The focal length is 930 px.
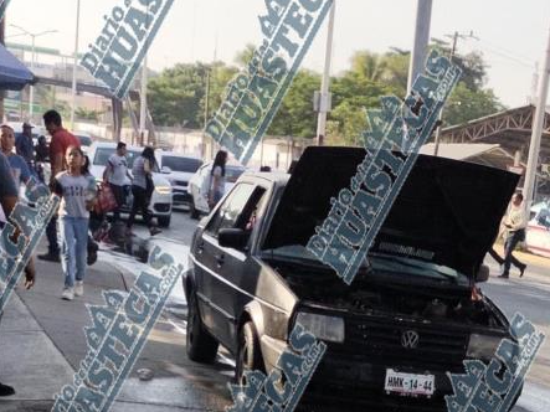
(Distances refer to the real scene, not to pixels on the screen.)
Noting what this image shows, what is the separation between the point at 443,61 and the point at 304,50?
1093 cm

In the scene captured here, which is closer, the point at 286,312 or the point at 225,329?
the point at 286,312

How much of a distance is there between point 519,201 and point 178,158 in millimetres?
11833

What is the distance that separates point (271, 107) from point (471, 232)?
37.8m

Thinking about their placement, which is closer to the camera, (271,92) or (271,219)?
(271,219)

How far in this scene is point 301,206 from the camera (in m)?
6.86

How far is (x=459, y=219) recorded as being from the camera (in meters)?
6.99

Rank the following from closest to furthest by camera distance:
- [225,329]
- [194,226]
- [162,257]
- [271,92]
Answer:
[225,329], [162,257], [194,226], [271,92]

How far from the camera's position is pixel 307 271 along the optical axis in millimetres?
6856

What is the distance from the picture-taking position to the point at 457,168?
6704mm

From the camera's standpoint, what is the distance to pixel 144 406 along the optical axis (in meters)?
6.44

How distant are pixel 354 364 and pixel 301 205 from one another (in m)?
1.41

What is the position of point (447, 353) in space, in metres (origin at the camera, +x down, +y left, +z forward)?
(0.98, -1.15, 6.08)

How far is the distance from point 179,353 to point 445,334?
10.7 feet

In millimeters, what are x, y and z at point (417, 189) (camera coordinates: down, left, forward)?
(-126, -1066, 6881)

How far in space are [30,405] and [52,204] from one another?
4.72 m

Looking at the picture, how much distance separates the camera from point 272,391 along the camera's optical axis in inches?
239

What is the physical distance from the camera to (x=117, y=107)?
48.1 metres

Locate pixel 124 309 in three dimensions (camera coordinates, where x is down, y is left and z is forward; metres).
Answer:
(1.09, 1.58, 9.85)

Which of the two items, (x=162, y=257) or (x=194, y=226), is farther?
(x=194, y=226)

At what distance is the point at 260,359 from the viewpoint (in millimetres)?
6292

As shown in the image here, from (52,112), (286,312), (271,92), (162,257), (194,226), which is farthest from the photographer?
(271,92)

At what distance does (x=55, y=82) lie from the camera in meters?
45.6
